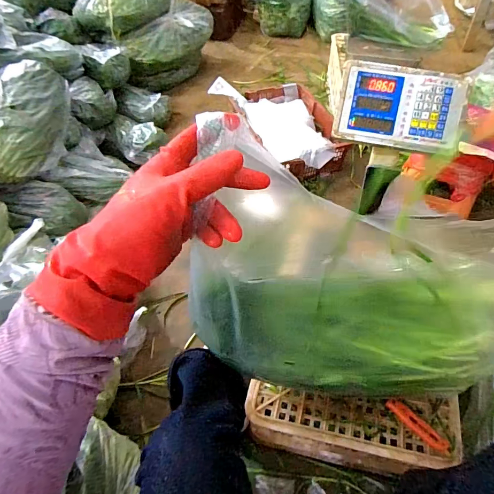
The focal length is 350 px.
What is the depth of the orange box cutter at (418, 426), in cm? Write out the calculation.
Edges: (387, 400), (449, 453)
Real size parallel to the image plane ≈ 14.6 cm
Size in the image = √((449 - 387)² + (453 - 400)²) = 82 px
Distance from the camera = focal length × real size / size in the image = 350 × 14.6 / 82 = 62.3 cm
